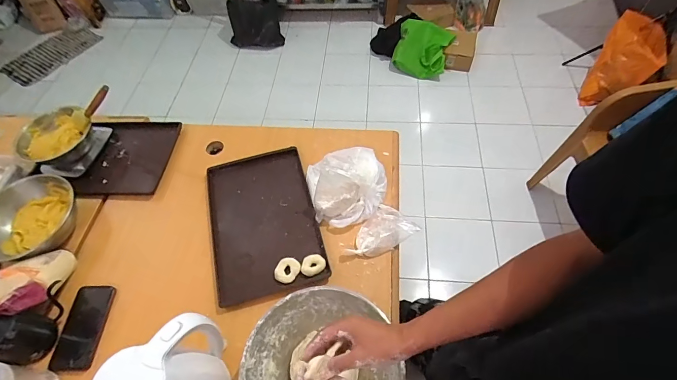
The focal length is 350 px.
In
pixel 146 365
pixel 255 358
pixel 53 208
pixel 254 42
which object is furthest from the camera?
pixel 254 42

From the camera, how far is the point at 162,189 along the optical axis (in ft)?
2.974

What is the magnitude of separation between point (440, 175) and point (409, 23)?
0.967 metres

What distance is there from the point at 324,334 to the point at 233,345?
295 mm

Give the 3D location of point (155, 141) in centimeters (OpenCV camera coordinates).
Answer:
(-52.0, -13.7, 99.1)

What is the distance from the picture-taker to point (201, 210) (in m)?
0.864

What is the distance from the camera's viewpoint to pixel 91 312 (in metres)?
0.776

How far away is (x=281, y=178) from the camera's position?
34.32 inches

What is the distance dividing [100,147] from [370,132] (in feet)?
2.459

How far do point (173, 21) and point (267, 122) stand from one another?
44.96 inches

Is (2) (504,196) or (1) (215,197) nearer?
(1) (215,197)

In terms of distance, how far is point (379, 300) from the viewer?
0.713m

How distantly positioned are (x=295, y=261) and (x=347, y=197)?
18.1cm

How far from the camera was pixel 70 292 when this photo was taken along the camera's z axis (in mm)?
742

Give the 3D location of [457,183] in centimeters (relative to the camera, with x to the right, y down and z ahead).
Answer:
(60.4, -3.5, 178.1)

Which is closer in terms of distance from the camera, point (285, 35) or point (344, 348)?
point (344, 348)

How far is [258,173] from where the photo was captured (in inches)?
34.88

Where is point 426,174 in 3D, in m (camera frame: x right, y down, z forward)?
(0.449, -0.082, 1.781)

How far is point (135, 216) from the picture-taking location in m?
0.851

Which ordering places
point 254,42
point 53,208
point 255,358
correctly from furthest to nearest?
1. point 254,42
2. point 53,208
3. point 255,358

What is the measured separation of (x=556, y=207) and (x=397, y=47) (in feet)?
4.056

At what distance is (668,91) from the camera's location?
3.800 ft
